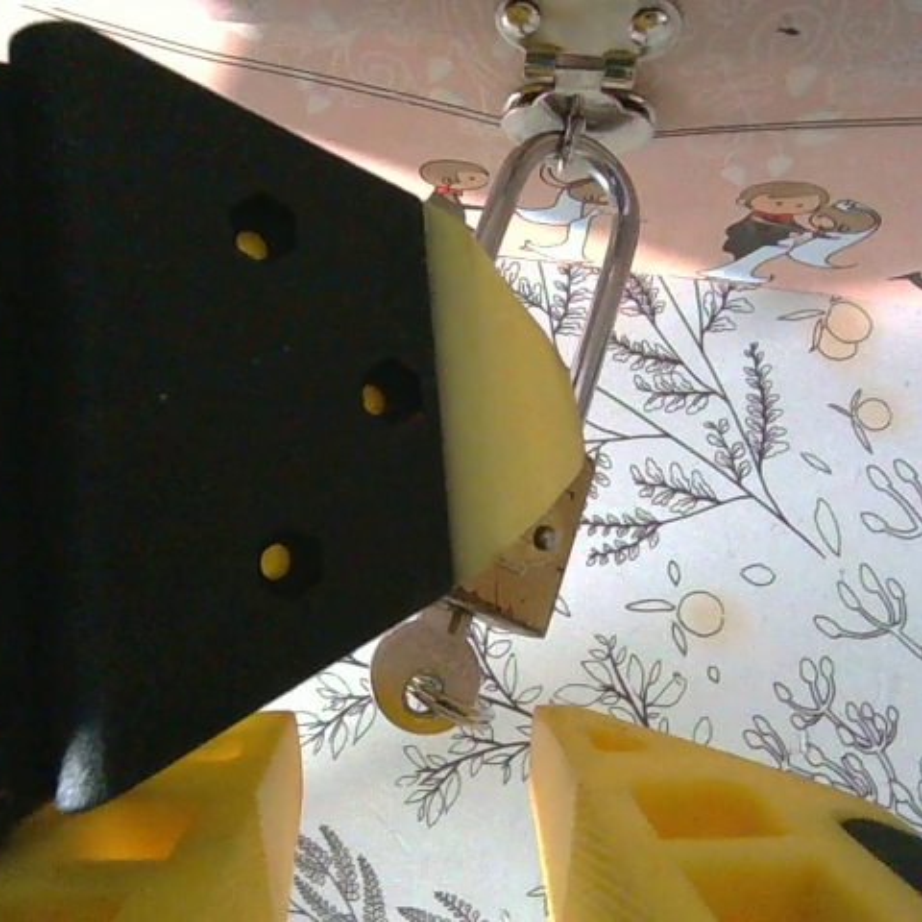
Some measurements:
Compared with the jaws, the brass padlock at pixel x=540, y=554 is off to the right.
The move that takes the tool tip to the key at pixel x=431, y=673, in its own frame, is 2 millimetres to the right, 8 millimetres up and 5 millimetres forward.
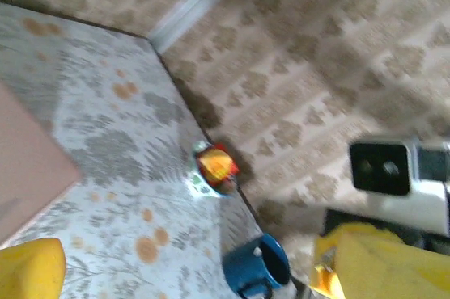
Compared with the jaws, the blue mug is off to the right.
